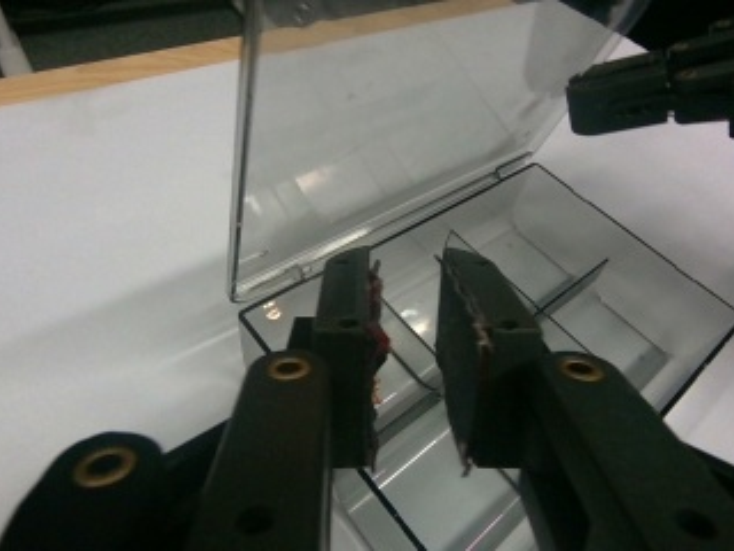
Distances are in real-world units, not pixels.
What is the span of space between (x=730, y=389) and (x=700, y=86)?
155 mm

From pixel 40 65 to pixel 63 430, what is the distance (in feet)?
5.30

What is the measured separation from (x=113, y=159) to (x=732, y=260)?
392mm

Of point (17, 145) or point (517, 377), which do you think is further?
point (17, 145)

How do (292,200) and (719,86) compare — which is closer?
(292,200)

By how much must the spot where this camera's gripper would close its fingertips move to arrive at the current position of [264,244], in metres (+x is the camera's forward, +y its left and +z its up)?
(0.068, 0.045, 0.013)

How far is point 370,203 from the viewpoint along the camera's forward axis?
8.14 inches

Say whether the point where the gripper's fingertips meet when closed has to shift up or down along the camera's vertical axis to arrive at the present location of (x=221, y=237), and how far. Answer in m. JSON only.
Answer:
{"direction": "up", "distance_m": 0.022}

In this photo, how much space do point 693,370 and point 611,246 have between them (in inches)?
2.97

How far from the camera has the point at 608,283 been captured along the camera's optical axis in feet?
0.88

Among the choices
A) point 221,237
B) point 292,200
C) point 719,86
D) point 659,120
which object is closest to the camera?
point 292,200

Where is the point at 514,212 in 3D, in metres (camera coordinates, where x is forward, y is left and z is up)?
(0.294, -0.087, 0.037)

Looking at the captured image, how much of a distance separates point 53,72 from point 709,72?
39.9 centimetres

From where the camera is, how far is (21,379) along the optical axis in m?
0.20

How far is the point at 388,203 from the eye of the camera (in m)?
0.22

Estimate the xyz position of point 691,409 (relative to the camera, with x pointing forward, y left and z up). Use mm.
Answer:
(242, -157, -65)

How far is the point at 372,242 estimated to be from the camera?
218mm

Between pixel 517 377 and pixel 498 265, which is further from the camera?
pixel 498 265

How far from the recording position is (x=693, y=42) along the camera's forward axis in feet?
0.75

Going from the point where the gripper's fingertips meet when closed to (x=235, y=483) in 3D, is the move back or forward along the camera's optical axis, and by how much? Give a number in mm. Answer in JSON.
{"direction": "back", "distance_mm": 61}

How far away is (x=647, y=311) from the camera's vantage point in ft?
0.85

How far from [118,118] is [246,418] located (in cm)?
31.5

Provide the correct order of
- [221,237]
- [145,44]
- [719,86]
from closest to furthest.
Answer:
[719,86] < [221,237] < [145,44]

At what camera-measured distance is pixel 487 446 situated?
0.250ft

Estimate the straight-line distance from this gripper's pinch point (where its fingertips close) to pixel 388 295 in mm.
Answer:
141

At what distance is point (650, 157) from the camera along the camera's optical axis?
38.7cm

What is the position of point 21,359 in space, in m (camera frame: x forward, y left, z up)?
(0.204, 0.144, -0.035)
